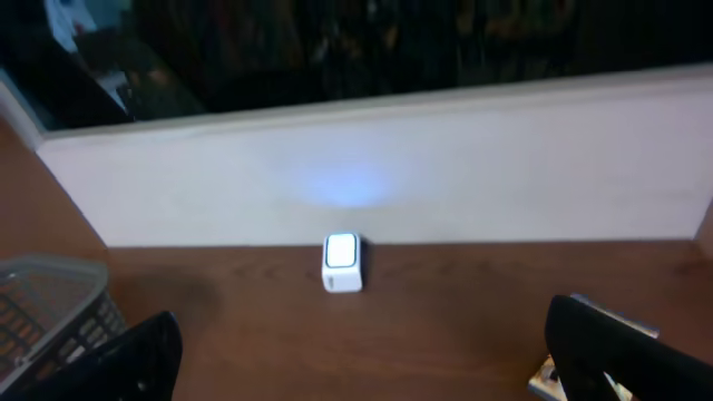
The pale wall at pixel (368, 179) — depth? 83.9 centimetres
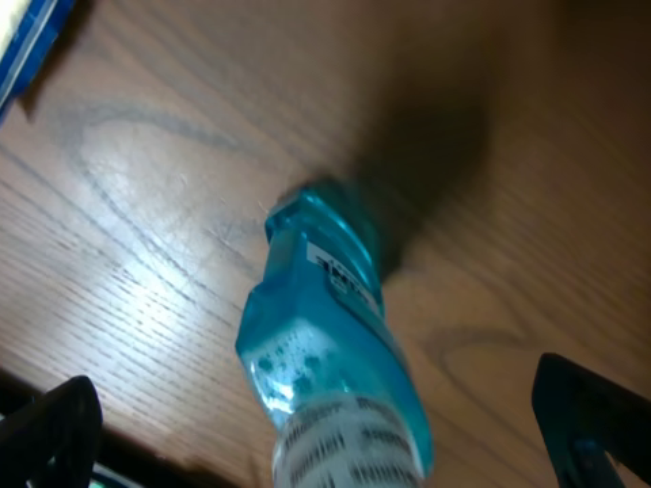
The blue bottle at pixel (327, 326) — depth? 11.1 centimetres
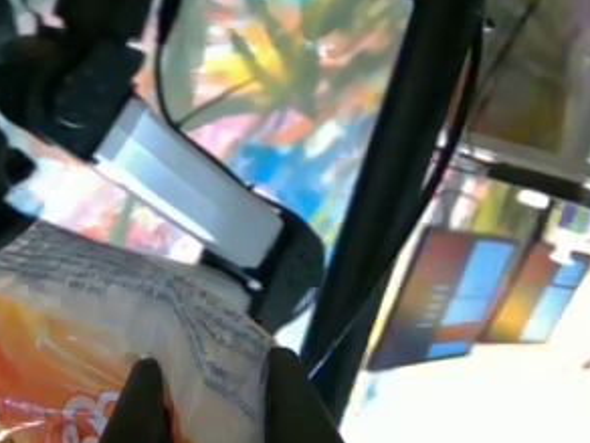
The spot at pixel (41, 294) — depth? 11.1 centimetres
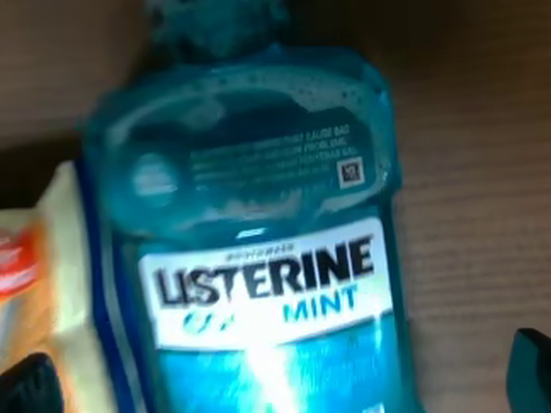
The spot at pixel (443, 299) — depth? 16.7 centimetres
